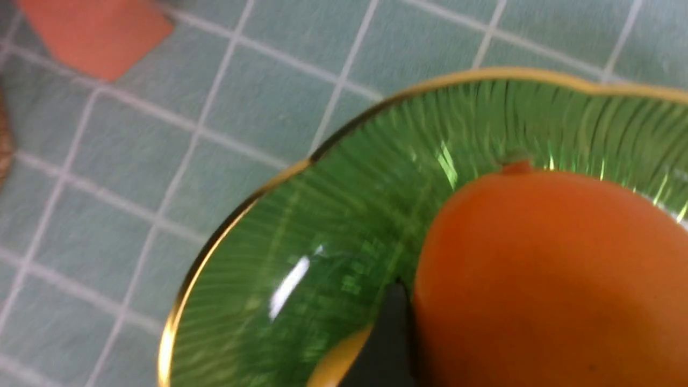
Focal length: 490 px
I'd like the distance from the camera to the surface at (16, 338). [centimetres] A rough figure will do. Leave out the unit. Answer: 21
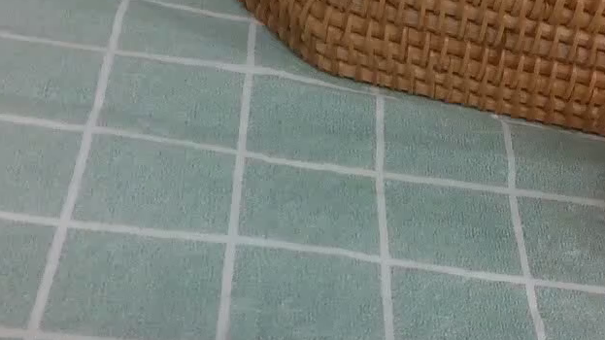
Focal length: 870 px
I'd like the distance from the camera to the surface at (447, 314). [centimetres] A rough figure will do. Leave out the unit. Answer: 28
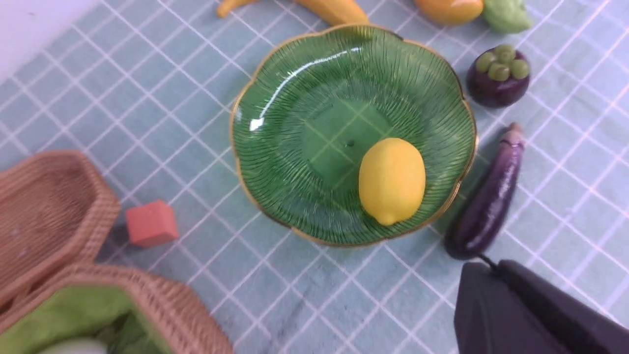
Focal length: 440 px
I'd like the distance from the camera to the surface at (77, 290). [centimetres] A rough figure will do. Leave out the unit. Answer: 34
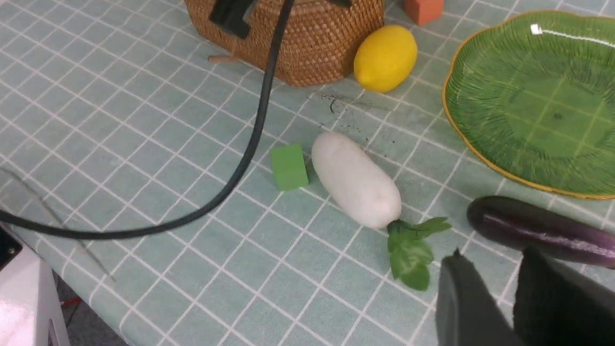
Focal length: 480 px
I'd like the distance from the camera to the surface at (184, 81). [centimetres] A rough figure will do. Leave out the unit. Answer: 65
